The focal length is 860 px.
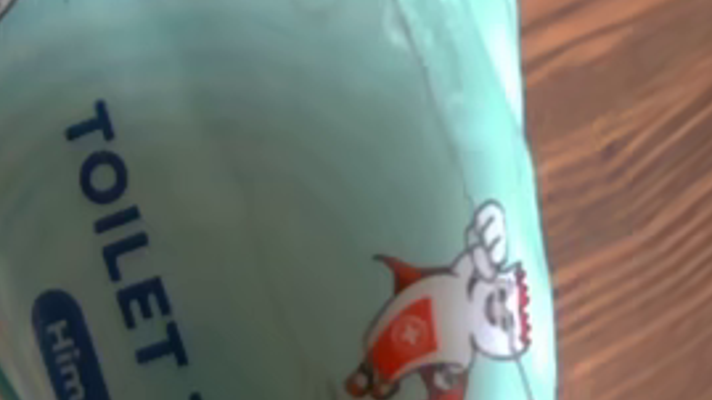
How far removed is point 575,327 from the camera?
18.4 centimetres

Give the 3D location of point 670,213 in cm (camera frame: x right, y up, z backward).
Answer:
(6.7, -0.3, -19.0)

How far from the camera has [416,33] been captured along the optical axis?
0.225ft

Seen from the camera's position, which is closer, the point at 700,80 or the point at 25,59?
the point at 25,59

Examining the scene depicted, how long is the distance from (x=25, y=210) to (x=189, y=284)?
0.58 inches

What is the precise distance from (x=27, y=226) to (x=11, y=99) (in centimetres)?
1.0

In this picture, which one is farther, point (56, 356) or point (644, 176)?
point (644, 176)

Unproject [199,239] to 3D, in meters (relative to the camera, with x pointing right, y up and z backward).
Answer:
(-0.012, -0.003, -0.064)

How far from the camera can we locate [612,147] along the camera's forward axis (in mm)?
183

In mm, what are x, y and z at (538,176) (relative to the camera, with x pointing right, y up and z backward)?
(37, 5, -178)

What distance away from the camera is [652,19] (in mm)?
184

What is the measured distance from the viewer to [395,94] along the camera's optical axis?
0.220 feet

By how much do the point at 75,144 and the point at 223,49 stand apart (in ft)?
0.045

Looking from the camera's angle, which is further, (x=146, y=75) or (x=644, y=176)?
(x=644, y=176)

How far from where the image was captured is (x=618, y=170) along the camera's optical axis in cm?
18.4

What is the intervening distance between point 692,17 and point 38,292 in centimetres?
16.1

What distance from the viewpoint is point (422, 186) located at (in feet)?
0.218

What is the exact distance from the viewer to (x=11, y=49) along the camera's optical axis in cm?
6.7

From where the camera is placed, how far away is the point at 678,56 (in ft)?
0.613
